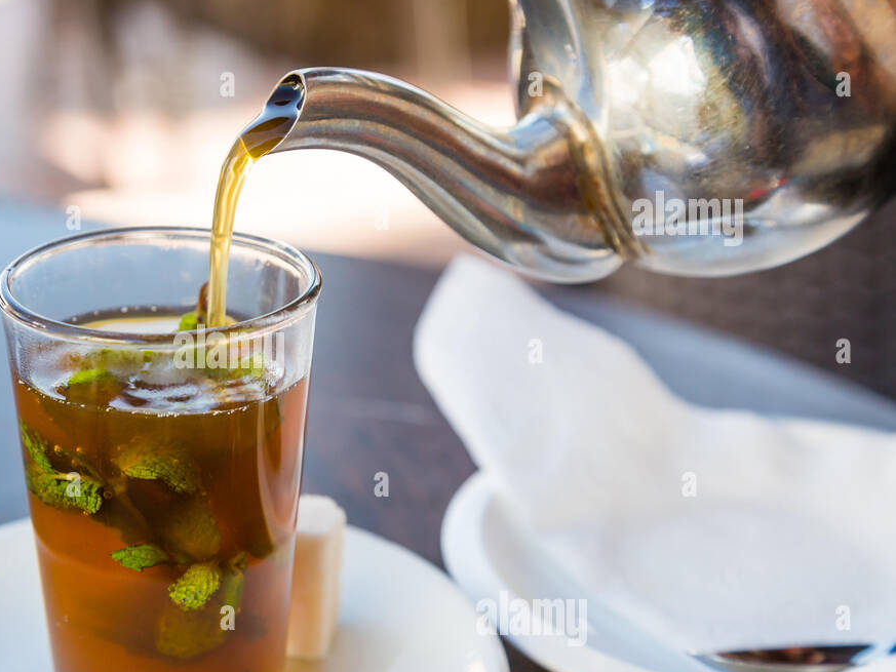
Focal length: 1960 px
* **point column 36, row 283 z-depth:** 41 centimeters.
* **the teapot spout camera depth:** 42 centimeters.
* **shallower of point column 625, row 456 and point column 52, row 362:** Point column 52, row 362.
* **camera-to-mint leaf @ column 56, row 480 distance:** 39 centimeters.
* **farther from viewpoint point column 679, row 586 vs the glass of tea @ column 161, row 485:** Point column 679, row 586.
